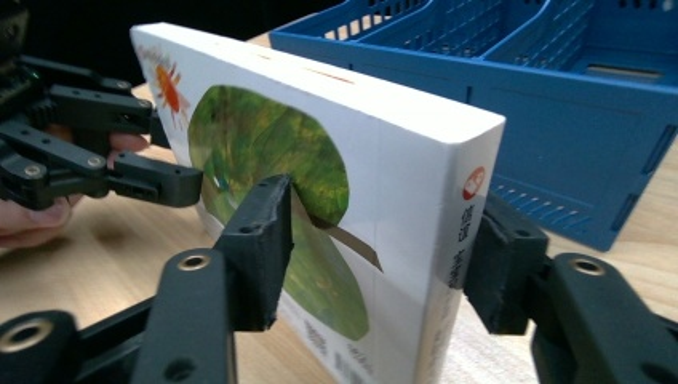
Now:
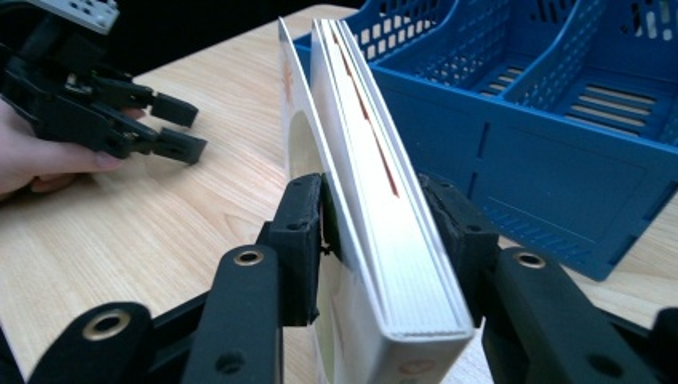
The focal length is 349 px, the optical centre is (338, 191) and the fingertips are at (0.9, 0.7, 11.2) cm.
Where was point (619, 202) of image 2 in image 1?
[615, 157]
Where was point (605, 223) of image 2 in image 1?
[602, 183]
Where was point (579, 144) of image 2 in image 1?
[566, 97]
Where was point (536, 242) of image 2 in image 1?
[533, 214]
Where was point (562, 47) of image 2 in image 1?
[551, 16]
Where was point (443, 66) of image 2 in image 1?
[433, 49]
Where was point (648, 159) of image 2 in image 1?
[640, 102]
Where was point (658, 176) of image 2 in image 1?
[652, 121]
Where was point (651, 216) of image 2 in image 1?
[651, 169]
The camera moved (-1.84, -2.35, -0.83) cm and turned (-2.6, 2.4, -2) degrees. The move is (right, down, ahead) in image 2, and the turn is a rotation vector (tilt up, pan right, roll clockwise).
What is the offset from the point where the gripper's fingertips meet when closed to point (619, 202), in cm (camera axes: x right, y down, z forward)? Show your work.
In image 1: (615, 157)
Lens distortion: small
With the camera's turn undone = (615, 157) rotated by (2.6, -2.4, 2) degrees = (594, 151)
Disparity in y = 151 − 202 = -51 px
Pixels from centre = 151 − 191 = -40 px
Depth = (focal length × move down − pixels from centre × move ahead) ÷ disparity = (349 × (-2.35) − (-40) × (-0.83)) ÷ (-51) = (-820.15 − 33.2) ÷ (-51) = -853.35 ÷ (-51) = 16.7 cm
Right of the camera ≈ 13.6 cm
Down from the camera ≈ 0.5 cm
From the fingertips = (right, down, depth) − fingertips = (13.6, 0.5, 16.7) − (0.9, 0.7, 11.2) = (12.7, -0.2, 5.5) cm
If I closed now, would that point be between the fingertips? no
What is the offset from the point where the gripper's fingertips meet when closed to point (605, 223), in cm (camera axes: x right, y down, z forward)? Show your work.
In image 1: (602, 183)
Lens distortion: small
With the camera's turn undone = (602, 183) rotated by (2.6, -2.4, 2) degrees = (580, 176)
Disparity in y = 176 − 223 = -47 px
Pixels from centre = 176 − 191 = -15 px
Depth = (focal length × move down − pixels from centre × move ahead) ÷ disparity = (349 × (-2.35) − (-15) × (-0.83)) ÷ (-47) = (-820.15 − 12.45) ÷ (-47) = -832.6 ÷ (-47) = 17.7 cm
Right of the camera ≈ 13.7 cm
Down from the camera ≈ 1.6 cm
From the fingertips = (right, down, depth) − fingertips = (13.7, 1.6, 17.7) − (0.9, 0.7, 11.2) = (12.8, 0.9, 6.5) cm
If I closed now, would that point be between the fingertips? no
